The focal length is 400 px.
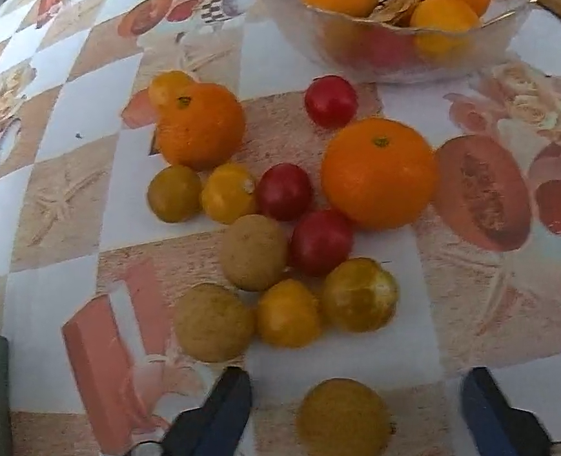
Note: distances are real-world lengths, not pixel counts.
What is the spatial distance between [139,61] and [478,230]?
206 mm

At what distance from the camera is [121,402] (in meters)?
0.129

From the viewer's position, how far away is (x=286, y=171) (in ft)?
0.446

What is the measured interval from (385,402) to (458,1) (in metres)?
0.165

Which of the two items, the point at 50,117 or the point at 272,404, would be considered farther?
the point at 50,117

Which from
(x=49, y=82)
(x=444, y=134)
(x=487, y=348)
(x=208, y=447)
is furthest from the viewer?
(x=49, y=82)

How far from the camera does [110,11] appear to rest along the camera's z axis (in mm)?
261

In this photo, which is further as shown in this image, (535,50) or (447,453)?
(535,50)

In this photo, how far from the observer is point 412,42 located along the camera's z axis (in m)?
0.125

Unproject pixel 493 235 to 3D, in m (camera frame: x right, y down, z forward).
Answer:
(0.076, 0.002, 0.128)

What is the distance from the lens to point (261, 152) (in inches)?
6.43

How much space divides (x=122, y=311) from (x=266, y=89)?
0.115m

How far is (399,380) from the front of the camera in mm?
114

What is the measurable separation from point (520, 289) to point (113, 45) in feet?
0.884

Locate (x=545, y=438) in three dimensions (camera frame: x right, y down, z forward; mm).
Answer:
(56, 45, 63)

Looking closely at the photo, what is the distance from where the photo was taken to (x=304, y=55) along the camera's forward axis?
7.10 inches

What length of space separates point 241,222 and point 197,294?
0.026m

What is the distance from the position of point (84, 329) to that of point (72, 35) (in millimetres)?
240

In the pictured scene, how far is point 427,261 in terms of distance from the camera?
12.9 centimetres

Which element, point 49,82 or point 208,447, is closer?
point 208,447

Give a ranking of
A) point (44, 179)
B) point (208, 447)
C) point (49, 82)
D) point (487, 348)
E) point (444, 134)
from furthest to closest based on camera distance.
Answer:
point (49, 82), point (44, 179), point (444, 134), point (487, 348), point (208, 447)

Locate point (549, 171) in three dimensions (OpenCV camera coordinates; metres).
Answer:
(0.108, -0.026, 0.135)

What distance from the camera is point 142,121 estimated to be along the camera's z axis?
188mm
